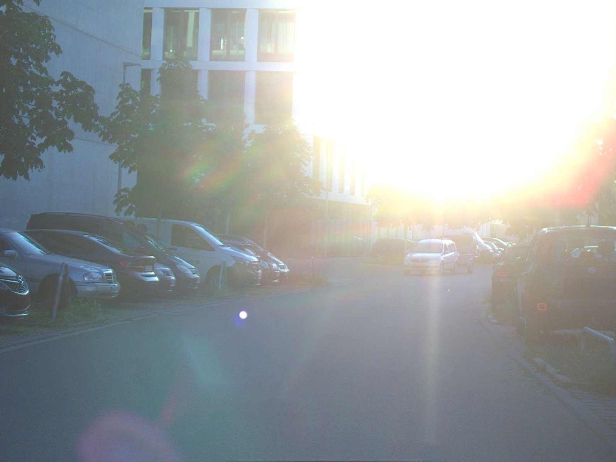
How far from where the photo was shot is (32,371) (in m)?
13.6

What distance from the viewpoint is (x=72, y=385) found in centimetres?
1217

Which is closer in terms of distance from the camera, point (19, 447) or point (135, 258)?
point (19, 447)

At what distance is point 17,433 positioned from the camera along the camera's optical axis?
9397mm

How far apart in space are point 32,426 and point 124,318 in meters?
12.8

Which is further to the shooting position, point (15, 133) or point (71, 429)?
point (15, 133)

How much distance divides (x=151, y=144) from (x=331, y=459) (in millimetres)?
27070

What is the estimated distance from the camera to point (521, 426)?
32.7ft

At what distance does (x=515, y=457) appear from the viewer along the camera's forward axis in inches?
338

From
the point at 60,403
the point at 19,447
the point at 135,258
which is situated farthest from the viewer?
the point at 135,258

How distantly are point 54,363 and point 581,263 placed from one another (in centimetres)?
660

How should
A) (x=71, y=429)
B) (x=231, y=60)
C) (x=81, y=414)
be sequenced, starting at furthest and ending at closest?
1. (x=231, y=60)
2. (x=81, y=414)
3. (x=71, y=429)

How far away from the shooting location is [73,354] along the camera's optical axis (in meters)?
15.5

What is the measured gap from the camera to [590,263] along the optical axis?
1642 centimetres

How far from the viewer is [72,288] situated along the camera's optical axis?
2294 cm

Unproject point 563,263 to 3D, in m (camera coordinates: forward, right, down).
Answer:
(16.33, 3.17, 0.40)

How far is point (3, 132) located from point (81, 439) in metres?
11.9

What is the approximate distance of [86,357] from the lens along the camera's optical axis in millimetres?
15190

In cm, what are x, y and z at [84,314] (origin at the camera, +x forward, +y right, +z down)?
(2070, -350, 129)

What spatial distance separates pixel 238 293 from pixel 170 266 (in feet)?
15.6

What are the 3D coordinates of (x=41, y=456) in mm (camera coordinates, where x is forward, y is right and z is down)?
(8573, -1731, 1448)

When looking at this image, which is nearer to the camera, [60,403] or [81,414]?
[81,414]

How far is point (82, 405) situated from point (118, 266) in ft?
41.9
